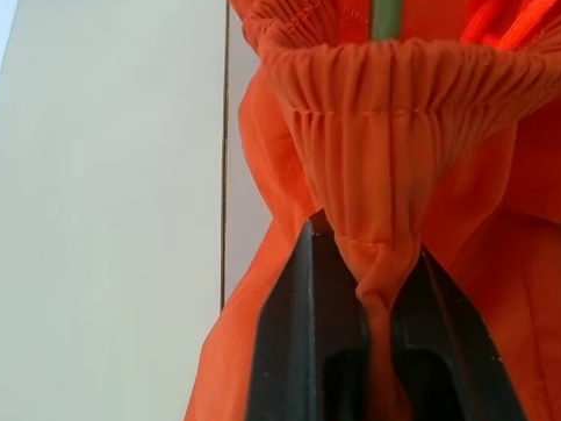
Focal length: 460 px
The estimated distance from the surface at (x=411, y=130) to the surface at (x=286, y=302) is 1 inch.
The depth at the surface at (x=411, y=130) is 2 inches.
The depth of the surface at (x=346, y=266) is 3 inches.
From the viewpoint of this photo, the surface at (x=350, y=142) is 2 inches away.
